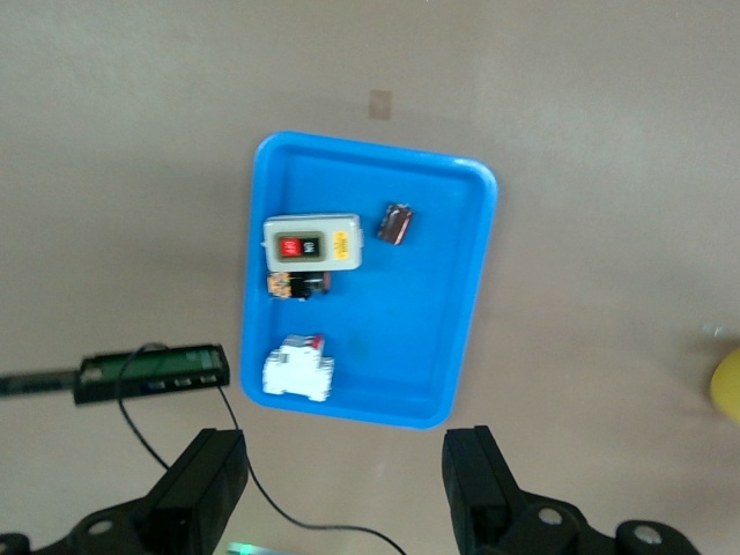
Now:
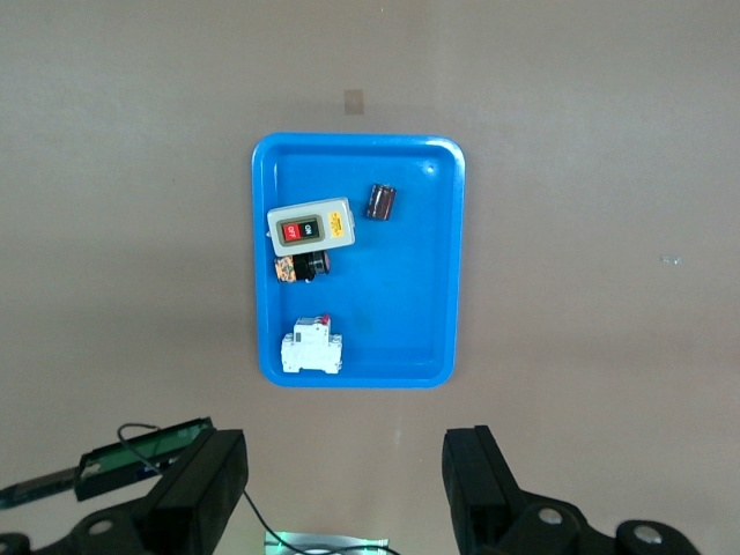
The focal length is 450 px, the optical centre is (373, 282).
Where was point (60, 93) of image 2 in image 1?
[46, 50]
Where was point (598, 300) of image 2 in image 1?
[621, 359]
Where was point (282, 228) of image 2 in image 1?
[280, 241]
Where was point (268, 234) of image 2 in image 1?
[264, 244]
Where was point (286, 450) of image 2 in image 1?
[260, 466]
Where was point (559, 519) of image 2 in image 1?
on the gripper
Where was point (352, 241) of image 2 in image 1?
[356, 264]
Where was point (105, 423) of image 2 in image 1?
[73, 413]
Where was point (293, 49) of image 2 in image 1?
[317, 33]
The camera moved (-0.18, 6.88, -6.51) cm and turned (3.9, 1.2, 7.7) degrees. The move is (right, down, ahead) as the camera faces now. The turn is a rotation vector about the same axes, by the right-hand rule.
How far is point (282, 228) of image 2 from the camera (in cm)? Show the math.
Same point in image 1: (280, 241)
Lens distortion: small
Corrected for the turn = (280, 241) rotated by (-3.9, -1.2, -7.7) degrees = (268, 285)
Shift in y = 285 - 228 = 57 px
Pixels from centre = 285 - 282 = 3 px
Depth = (focal length · move down - pixels from centre · move ahead) / shift = (450 · 6.88 - 3 · (-6.51)) / 57 = (3096 - (-19.53)) / 57 = 3115.53 / 57 = 54.7 cm
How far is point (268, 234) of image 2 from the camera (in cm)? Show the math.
Same point in image 1: (264, 244)
Lens distortion: small
Corrected for the turn = (264, 244) rotated by (-3.9, -1.2, -7.7) degrees = (252, 290)
Shift in y = 290 - 234 = 56 px
Pixels from centre = 290 - 282 = 8 px
Depth = (focal length · move down - pixels from centre · move ahead) / shift = (450 · 6.88 - 8 · (-6.51)) / 56 = (3096 - (-52.08)) / 56 = 3148.08 / 56 = 56.2 cm
